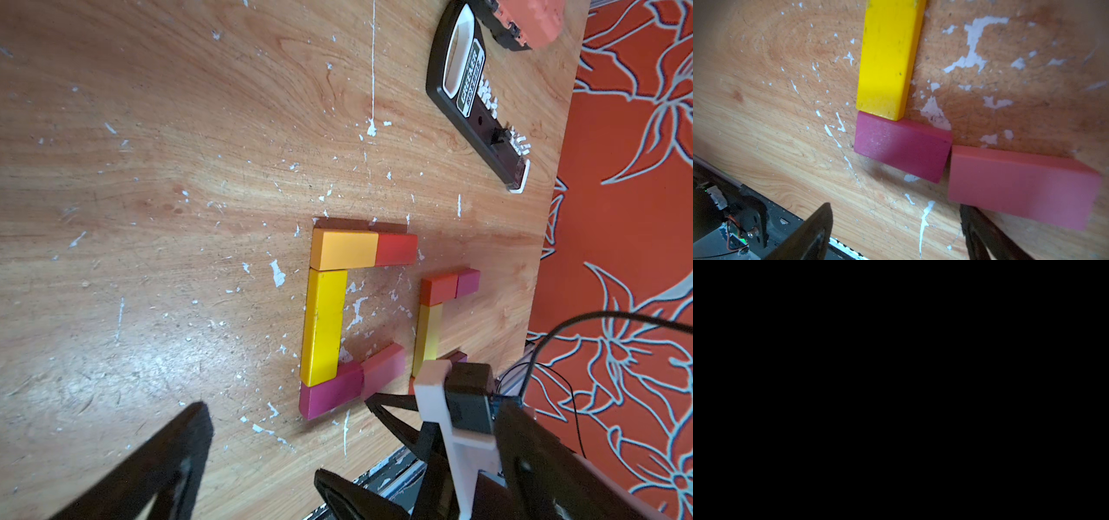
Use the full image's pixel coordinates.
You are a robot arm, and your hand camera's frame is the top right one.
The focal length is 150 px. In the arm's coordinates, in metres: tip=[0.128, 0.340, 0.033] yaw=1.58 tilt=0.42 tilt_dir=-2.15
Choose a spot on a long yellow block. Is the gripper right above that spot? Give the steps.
Long yellow block: pixel (888, 56)
Spot straight below the gripper: (906, 191)
Offset right in the picture ≈ -0.008 m
Offset up in the picture ≈ 0.088 m
Picture right, in the arm's axes = (cos(yaw), sin(yaw)) = (cos(1.58), sin(1.58)) = (-0.009, 1.000)
Picture up, in the arm's axes = (-sin(yaw), cos(yaw)) = (-1.000, -0.009)
Move = offset right · picture right + offset up · picture up = -0.008 · (-0.009, 1.000) + 0.088 · (-1.000, -0.009) = (-0.088, -0.009) m
New position = tip + move = (0.128, 0.340) + (-0.088, -0.009) = (0.040, 0.331) m
Distance to move = √((-0.088)² + (-0.009)²) = 0.088 m
Lined up (within 0.02 m)? 0.088 ≥ 0.02, so no
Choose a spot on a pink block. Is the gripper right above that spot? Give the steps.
Pink block: pixel (1019, 187)
Spot straight below the gripper: (906, 191)
Offset right in the picture ≈ 0.063 m
Offset up in the picture ≈ 0.027 m
Picture right, in the arm's axes = (cos(yaw), sin(yaw)) = (cos(1.58), sin(1.58)) = (-0.009, 1.000)
Picture up, in the arm's axes = (-sin(yaw), cos(yaw)) = (-1.000, -0.009)
Move = offset right · picture right + offset up · picture up = 0.063 · (-0.009, 1.000) + 0.027 · (-1.000, -0.009) = (-0.028, 0.063) m
New position = tip + move = (0.128, 0.340) + (-0.028, 0.063) = (0.100, 0.403) m
Distance to move = √((-0.028)² + 0.063²) = 0.069 m
Lined up (within 0.02 m)? 0.069 ≥ 0.02, so no
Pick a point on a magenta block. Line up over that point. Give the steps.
Magenta block: pixel (902, 148)
Spot straight below the gripper: (906, 191)
Offset right in the picture ≈ 0.000 m
Offset up in the picture ≈ 0.039 m
Picture right, in the arm's axes = (cos(yaw), sin(yaw)) = (cos(1.58), sin(1.58)) = (-0.009, 1.000)
Picture up, in the arm's axes = (-sin(yaw), cos(yaw)) = (-1.000, -0.009)
Move = offset right · picture right + offset up · picture up = 0.000 · (-0.009, 1.000) + 0.039 · (-1.000, -0.009) = (-0.039, 0.000) m
New position = tip + move = (0.128, 0.340) + (-0.039, 0.000) = (0.089, 0.340) m
Distance to move = √((-0.039)² + 0.000²) = 0.039 m
Already lined up (within 0.02 m)? 0.039 ≥ 0.02, so no
